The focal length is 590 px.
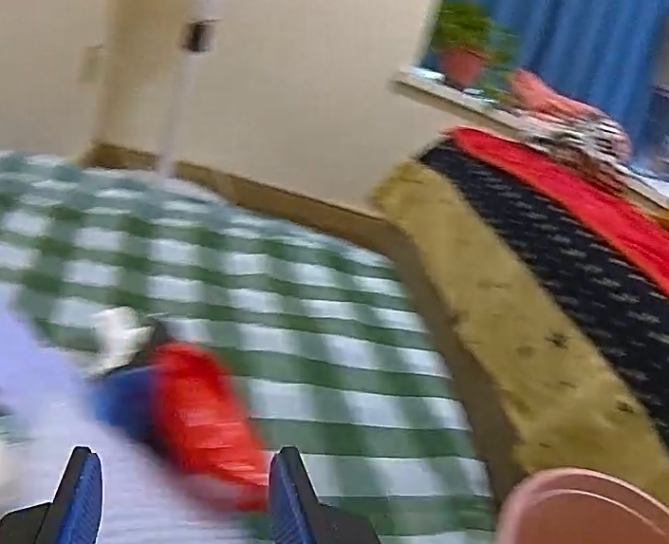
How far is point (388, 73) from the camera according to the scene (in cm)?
155.6

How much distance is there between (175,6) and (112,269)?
121.3 centimetres

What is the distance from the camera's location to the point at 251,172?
1.604m

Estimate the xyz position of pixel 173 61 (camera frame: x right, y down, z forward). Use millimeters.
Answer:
(-400, -563, 1433)

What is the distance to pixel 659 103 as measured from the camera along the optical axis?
7.469 feet

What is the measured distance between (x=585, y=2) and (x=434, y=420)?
2.386m

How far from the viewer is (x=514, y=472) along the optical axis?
0.627 meters

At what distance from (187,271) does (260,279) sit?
0.060 m

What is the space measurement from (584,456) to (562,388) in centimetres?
8.7

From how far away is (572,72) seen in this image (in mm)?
2247

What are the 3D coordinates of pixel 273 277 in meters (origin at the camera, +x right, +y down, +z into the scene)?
(-0.049, 0.005, 0.477)

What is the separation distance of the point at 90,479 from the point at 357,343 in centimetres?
32.6

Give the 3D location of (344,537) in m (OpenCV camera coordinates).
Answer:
(0.003, 0.043, 0.089)

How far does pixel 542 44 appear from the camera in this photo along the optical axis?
86.68 inches

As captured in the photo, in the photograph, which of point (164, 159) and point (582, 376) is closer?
point (582, 376)

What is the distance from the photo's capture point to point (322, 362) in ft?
1.247

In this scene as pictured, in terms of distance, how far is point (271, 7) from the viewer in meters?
1.409

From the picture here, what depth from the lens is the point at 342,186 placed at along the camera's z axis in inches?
66.30

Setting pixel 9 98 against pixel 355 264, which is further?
pixel 9 98

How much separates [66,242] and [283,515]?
37.1 centimetres

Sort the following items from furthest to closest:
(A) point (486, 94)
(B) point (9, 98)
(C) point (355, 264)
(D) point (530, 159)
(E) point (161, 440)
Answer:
(A) point (486, 94) > (D) point (530, 159) > (B) point (9, 98) > (C) point (355, 264) > (E) point (161, 440)

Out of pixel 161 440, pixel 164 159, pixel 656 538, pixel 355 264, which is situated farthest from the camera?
pixel 164 159

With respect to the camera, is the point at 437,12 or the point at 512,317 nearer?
the point at 512,317
